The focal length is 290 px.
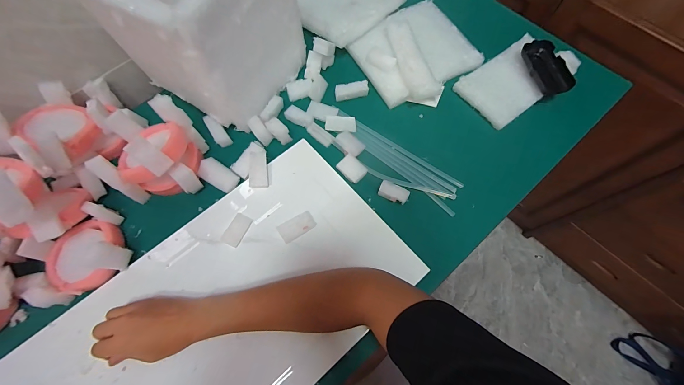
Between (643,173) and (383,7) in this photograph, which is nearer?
(383,7)

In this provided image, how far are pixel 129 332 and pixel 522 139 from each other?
63.9 centimetres

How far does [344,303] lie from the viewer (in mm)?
359

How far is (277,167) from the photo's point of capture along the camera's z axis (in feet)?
1.630

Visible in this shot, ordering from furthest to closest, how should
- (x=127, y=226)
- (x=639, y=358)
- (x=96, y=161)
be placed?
(x=639, y=358)
(x=127, y=226)
(x=96, y=161)

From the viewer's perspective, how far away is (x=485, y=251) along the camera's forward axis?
3.939 ft

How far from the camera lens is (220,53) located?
1.273 feet

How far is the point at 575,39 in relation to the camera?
62.8 cm

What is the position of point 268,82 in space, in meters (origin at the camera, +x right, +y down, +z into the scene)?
(-0.125, -0.189, 0.503)

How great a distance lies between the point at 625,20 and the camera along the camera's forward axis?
54.2cm

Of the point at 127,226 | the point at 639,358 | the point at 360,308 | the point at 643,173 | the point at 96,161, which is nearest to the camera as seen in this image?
the point at 360,308

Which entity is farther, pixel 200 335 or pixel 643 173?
pixel 643 173

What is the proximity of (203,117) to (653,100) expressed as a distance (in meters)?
0.930

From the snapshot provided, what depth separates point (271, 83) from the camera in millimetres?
510

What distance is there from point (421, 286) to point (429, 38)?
17.71 inches

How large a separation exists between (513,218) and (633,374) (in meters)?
0.633

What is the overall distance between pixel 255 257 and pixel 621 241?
1.076m

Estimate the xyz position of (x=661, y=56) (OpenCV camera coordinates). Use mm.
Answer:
(596, -254, 550)

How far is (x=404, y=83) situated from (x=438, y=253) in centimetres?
30.4

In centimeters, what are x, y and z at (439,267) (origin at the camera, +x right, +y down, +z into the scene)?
(14.4, 11.0, 43.4)

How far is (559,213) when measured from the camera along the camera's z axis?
997 mm

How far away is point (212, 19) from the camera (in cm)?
35.2

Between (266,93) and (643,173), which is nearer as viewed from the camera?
(266,93)
